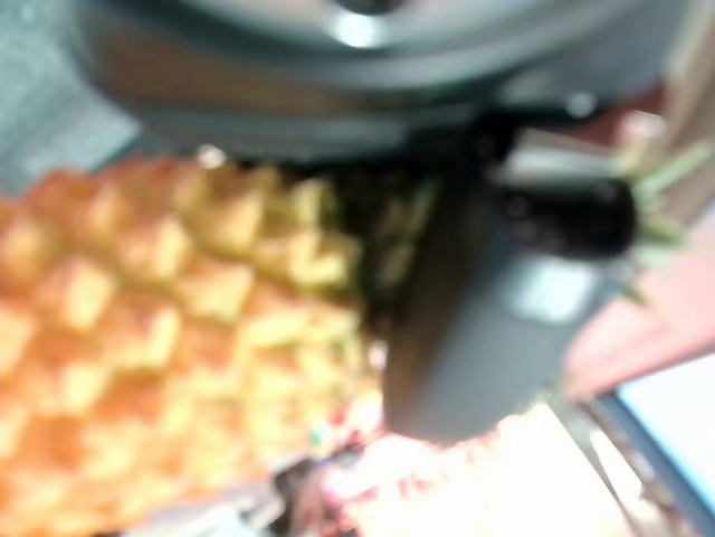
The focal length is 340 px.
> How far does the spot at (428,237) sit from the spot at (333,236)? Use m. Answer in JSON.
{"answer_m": 0.022}
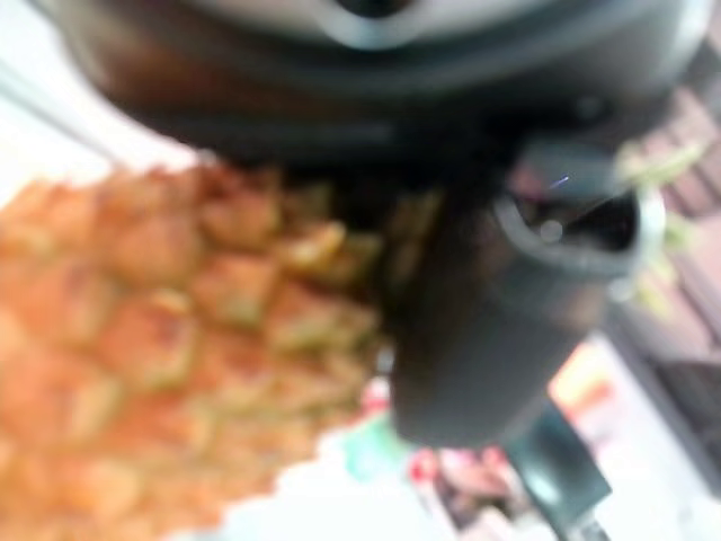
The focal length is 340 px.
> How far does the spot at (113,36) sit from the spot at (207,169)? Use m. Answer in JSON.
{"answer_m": 0.034}
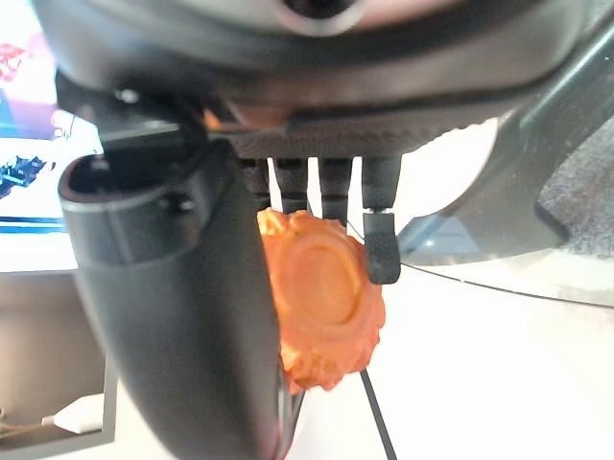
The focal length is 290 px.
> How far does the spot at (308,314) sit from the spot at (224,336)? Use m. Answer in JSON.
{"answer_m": 0.051}
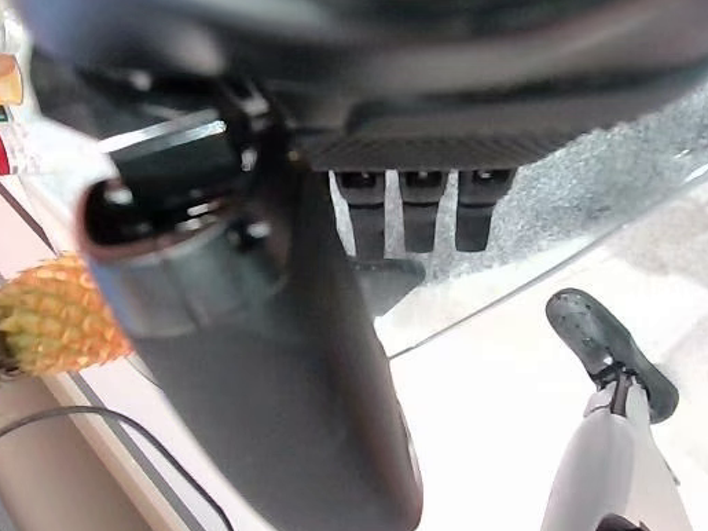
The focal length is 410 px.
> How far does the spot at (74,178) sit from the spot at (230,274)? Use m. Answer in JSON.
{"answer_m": 0.572}
